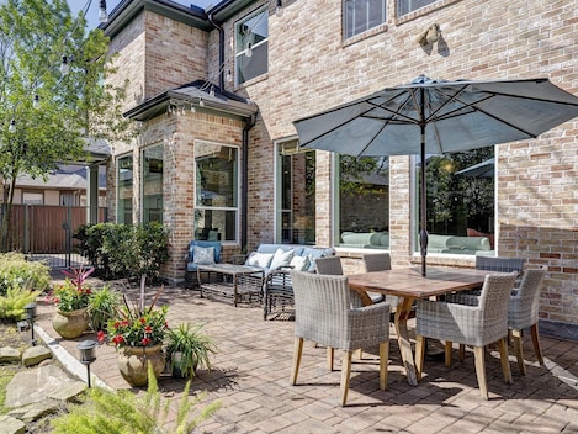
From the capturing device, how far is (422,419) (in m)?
2.99

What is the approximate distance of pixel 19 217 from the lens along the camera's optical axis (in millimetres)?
12056

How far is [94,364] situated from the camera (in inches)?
151

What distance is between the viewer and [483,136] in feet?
16.5

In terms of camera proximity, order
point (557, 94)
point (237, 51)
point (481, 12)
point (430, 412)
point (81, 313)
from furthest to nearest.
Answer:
point (237, 51), point (481, 12), point (81, 313), point (557, 94), point (430, 412)

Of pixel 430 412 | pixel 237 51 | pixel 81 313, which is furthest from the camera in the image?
pixel 237 51

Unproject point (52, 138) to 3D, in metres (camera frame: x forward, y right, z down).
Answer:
(8.18, -4.97, -1.64)

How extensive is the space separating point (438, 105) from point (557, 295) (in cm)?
279

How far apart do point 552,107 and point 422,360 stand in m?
2.73

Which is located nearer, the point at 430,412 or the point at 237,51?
the point at 430,412

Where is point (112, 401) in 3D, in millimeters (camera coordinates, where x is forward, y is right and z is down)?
(2142, -970, 1014)

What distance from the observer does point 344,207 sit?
25.0 ft

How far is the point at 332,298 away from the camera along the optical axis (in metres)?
3.31

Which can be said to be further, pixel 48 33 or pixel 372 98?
pixel 48 33

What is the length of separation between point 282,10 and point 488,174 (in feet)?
18.0

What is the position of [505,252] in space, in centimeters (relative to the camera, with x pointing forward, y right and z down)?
(569, 287, 47)

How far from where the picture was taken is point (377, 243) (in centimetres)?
711

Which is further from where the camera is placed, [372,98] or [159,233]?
[159,233]

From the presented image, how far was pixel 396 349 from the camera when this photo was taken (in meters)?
4.67

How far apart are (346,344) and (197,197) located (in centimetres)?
609

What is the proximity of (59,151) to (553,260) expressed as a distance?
350 inches

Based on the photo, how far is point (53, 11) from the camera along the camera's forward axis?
8630mm

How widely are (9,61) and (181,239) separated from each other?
17.7ft
